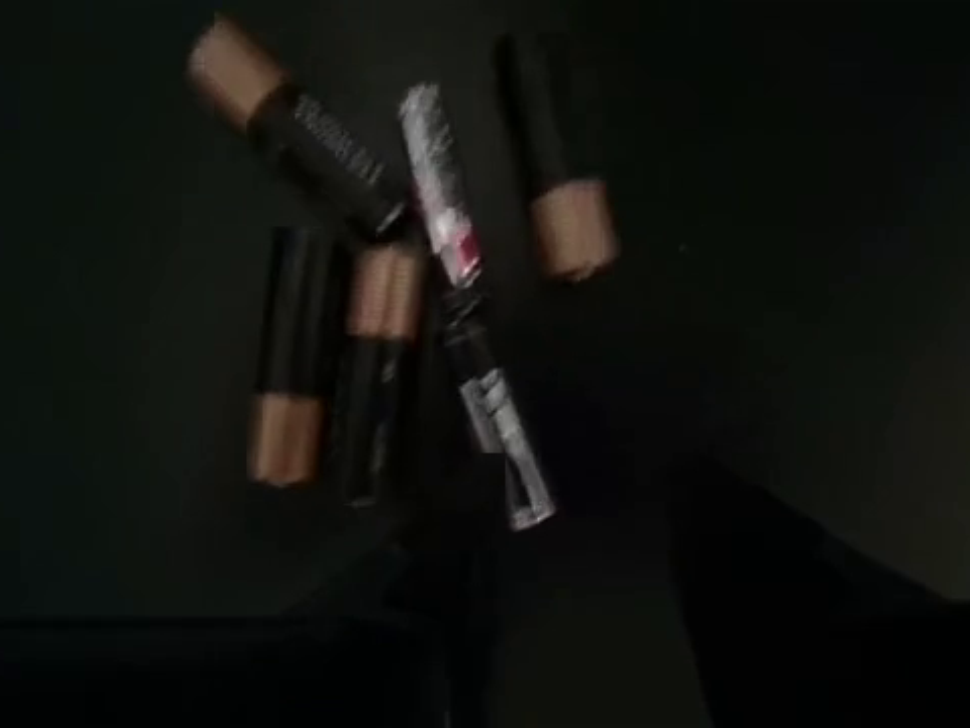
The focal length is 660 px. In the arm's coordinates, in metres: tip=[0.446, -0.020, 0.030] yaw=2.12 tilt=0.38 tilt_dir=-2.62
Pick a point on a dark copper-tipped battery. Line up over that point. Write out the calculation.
Dark copper-tipped battery: pixel (306, 286)
Spot straight below the gripper: (558, 455)
Error right in the image ~ -0.052 m
Error up in the image ~ 0.034 m
Image right, in the arm's axes = (cos(yaw), sin(yaw)) = (cos(2.12), sin(2.12)) = (-0.522, 0.853)
Image up, in the arm's axes = (-sin(yaw), cos(yaw)) = (-0.853, -0.522)
Move = error right * image right + error up * image up = -0.052 * (-0.522, 0.853) + 0.034 * (-0.853, -0.522) = (-0.002, -0.062) m
Goal = tip + move = (0.446, -0.020) + (-0.002, -0.062) = (0.444, -0.082) m
Length of the move = sqrt((-0.002)**2 + (-0.062)**2) = 0.062 m
Lined up already (within 0.02 m)? 0.062 >= 0.02, so no
